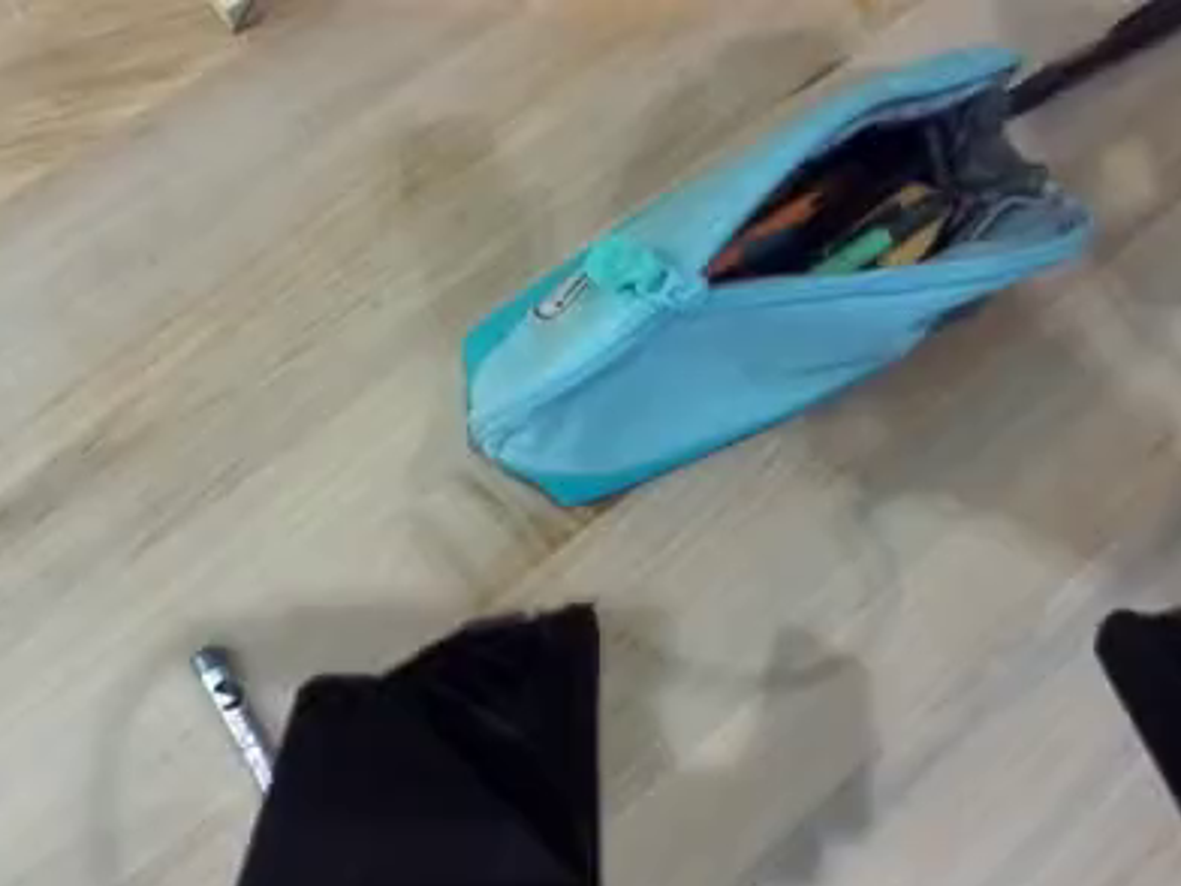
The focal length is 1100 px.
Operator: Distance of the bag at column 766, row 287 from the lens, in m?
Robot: About 0.34 m.
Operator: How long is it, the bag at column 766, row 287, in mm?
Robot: Around 233 mm, longest side.
